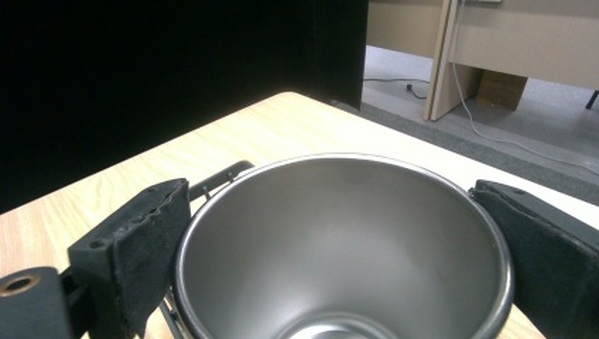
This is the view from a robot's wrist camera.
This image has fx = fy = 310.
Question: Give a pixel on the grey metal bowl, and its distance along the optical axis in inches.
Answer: (346, 240), 4.8 inches

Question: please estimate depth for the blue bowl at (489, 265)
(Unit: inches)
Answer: Not in this picture.

